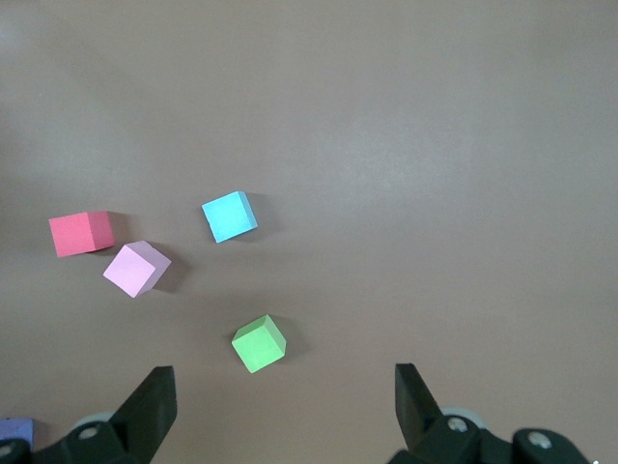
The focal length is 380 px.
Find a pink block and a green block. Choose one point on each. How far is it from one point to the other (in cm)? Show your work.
Pink block: at (138, 265), depth ≈ 56.0 cm
Green block: at (258, 342), depth ≈ 57.3 cm
Gap across the image ≈ 21.5 cm
Depth gap = 57.3 - 56.0 = 1.3 cm
Distance = √(gap across the image² + depth gap²) = √(21.5² + 1.3²) = 21.5 cm
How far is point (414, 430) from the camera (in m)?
0.123
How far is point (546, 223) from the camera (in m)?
0.614
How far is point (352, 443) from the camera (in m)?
0.652
